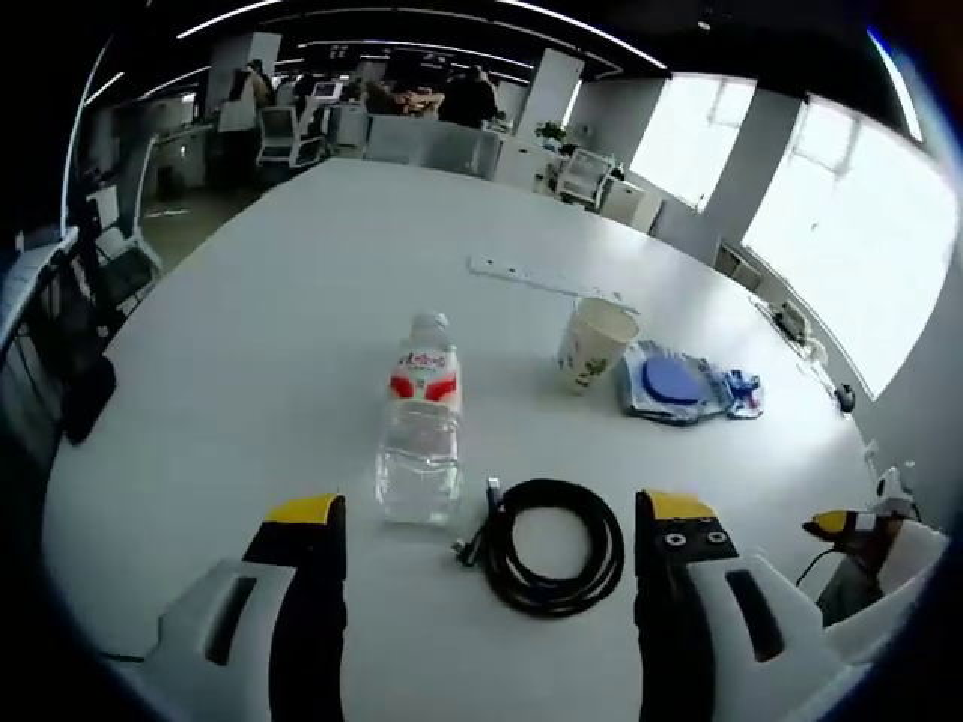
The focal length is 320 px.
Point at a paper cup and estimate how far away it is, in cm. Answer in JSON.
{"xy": [598, 343], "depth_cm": 26.6}
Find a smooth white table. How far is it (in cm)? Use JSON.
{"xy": [241, 346], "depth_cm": 23.5}
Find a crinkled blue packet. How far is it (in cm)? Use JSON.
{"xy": [680, 387], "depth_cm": 36.0}
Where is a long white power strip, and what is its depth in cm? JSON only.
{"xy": [530, 279], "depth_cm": 46.2}
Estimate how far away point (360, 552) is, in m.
0.159
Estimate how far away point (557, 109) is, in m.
4.288
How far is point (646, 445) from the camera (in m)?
0.290
